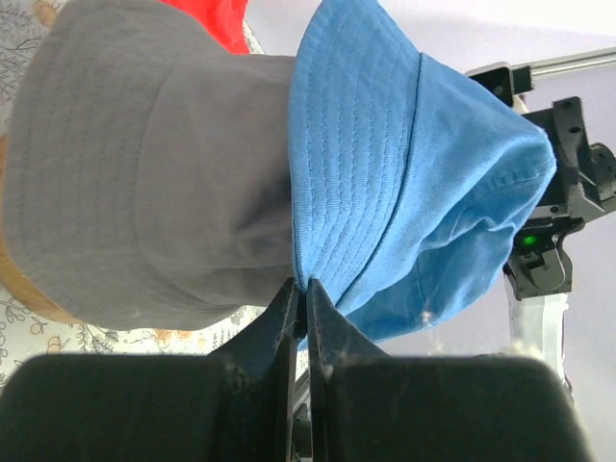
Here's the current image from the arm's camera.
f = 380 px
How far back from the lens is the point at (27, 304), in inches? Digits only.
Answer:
8.9
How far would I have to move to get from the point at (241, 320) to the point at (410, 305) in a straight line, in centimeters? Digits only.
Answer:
37.3
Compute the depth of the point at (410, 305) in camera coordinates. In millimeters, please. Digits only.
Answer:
216
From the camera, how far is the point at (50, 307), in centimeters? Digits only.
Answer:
22.7
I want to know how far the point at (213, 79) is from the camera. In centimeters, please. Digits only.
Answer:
15.6
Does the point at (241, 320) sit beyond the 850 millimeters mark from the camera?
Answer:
no
